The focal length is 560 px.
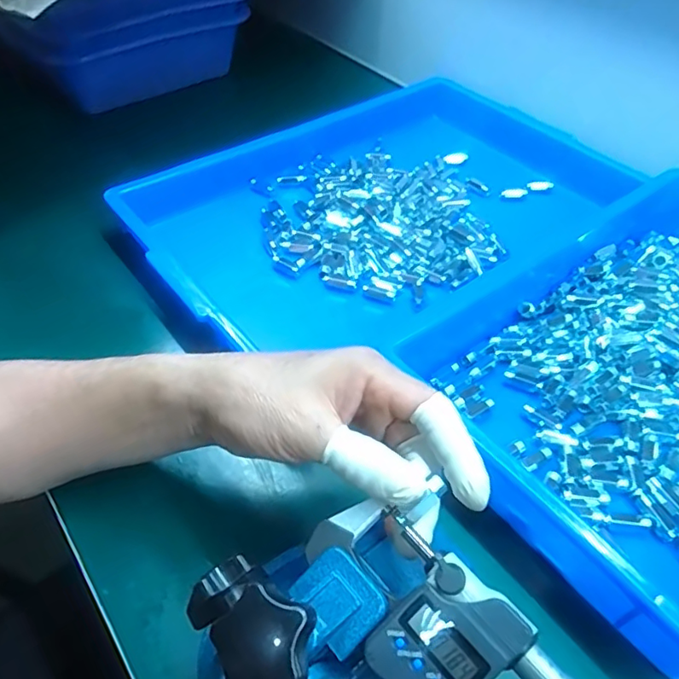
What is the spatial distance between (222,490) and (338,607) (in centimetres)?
14.8

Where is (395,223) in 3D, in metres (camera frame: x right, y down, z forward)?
(0.051, -0.106, 0.518)

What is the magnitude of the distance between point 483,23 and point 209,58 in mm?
348

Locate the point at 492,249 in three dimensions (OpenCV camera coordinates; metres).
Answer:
(0.138, -0.081, 0.514)

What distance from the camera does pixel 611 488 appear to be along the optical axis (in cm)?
35.5

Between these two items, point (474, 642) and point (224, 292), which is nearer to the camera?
point (474, 642)

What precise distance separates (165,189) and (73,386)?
0.274 meters

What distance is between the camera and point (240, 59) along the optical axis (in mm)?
798

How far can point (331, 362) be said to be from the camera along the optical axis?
276mm

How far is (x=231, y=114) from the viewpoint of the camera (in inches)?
31.83

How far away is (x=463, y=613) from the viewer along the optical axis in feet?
0.718

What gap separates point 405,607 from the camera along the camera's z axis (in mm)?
226

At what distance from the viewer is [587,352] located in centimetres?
41.4

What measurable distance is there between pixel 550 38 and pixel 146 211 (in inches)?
20.24

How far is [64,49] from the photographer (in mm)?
597

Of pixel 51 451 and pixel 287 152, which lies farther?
pixel 287 152

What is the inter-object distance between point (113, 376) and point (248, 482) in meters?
0.115

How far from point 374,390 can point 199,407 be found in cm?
8.9

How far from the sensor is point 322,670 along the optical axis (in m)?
0.253

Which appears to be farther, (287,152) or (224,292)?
(287,152)

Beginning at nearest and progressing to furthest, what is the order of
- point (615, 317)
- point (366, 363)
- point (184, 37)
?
point (366, 363), point (615, 317), point (184, 37)

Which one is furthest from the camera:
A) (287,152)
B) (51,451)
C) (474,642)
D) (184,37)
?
(184,37)

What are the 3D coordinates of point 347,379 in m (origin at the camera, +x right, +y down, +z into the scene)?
(0.004, 0.019, 0.274)
